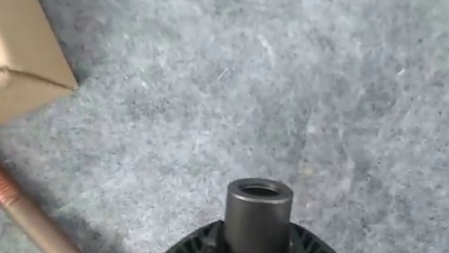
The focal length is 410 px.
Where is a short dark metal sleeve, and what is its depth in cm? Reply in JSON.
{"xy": [258, 204], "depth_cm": 11.5}
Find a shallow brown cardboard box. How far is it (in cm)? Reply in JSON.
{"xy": [26, 70], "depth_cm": 12.6}
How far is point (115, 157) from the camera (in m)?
0.155
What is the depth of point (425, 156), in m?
0.149
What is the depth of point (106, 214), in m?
0.158
